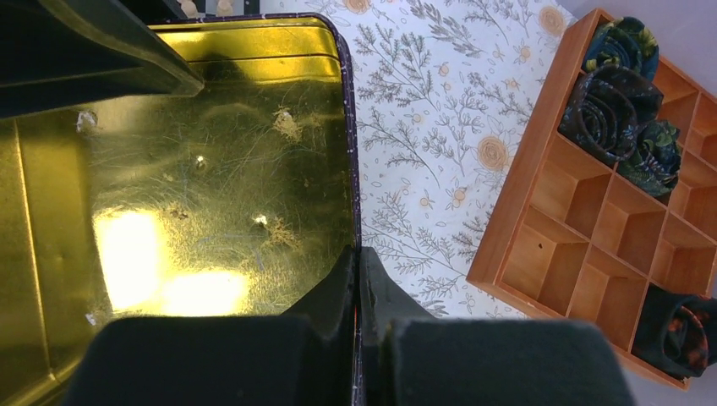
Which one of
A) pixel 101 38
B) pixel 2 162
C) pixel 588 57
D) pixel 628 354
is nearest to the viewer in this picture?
pixel 101 38

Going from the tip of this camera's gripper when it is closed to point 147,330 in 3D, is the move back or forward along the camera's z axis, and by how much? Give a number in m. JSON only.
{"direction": "back", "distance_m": 0.117}

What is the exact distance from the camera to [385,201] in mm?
369

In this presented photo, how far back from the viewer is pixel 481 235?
394mm

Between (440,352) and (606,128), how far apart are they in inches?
18.71

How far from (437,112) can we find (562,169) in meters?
0.168

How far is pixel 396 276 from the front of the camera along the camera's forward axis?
14.29 inches

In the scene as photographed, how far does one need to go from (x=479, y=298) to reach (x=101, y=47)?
371mm

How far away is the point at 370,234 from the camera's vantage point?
1.181 feet

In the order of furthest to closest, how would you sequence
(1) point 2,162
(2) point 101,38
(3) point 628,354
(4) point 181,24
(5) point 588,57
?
(5) point 588,57 > (3) point 628,354 > (1) point 2,162 > (4) point 181,24 > (2) point 101,38

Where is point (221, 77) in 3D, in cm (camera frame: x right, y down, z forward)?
(-6.7, -6.2, 17.5)

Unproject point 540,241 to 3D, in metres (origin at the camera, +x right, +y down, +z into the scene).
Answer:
(0.200, 0.038, 0.409)

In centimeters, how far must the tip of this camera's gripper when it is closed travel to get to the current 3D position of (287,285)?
5.8

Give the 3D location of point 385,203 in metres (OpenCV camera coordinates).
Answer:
(0.023, -0.004, 0.368)

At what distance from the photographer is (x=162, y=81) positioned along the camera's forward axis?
5.68 inches

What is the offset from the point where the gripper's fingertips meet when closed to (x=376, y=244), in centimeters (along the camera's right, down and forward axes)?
(1.5, 1.8, 21.2)

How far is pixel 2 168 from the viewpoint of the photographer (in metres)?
0.168

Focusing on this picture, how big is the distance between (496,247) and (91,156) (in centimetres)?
32.9

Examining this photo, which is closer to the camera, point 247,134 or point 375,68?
point 247,134

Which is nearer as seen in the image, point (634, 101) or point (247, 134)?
point (247, 134)

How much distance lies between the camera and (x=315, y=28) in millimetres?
139

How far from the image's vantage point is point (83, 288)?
0.192 meters

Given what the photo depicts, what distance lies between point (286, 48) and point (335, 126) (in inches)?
1.60

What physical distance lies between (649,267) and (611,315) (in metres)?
0.065

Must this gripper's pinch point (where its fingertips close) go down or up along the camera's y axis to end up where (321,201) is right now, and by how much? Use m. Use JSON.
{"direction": "up", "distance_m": 0.021}

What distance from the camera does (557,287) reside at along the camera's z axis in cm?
38.2

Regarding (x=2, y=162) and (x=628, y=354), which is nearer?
(x=2, y=162)
